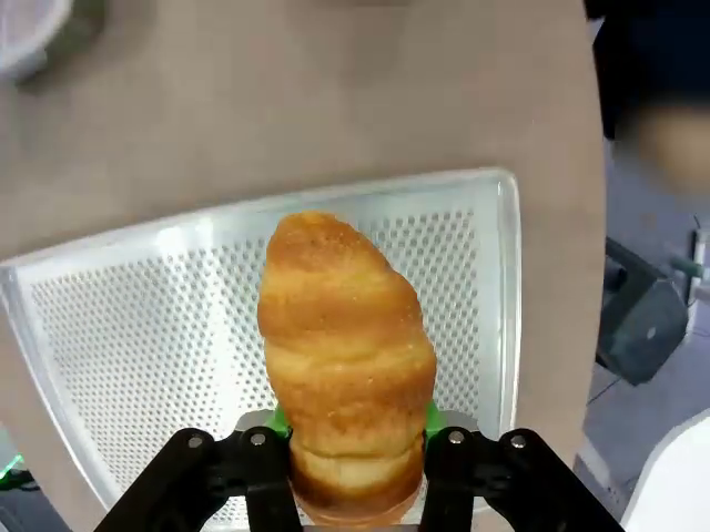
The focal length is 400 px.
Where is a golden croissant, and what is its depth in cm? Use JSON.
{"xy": [345, 345], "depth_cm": 9.5}
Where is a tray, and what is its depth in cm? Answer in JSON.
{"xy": [144, 331], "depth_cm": 26.7}
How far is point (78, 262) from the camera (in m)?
0.247
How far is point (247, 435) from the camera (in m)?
0.100
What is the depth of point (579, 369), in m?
0.303
